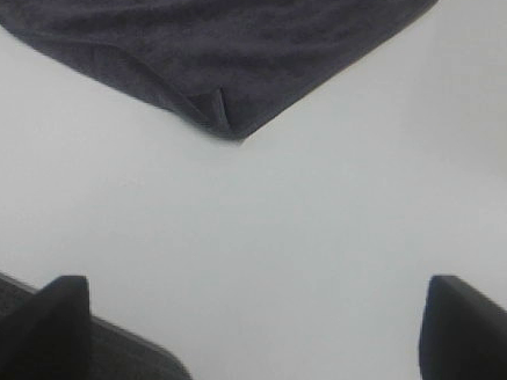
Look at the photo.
* **fingertip-to-dark charcoal cloth seen at x=214, y=13 distance:** 41.8 centimetres
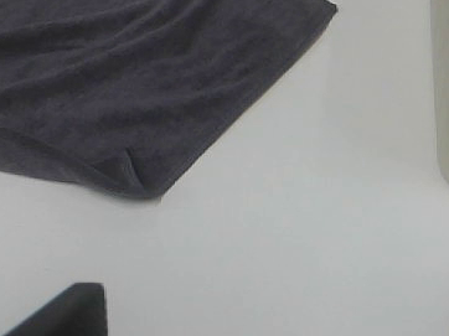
* **fingertip-to-dark charcoal cloth seen at x=97, y=62 distance:** 44.1 centimetres
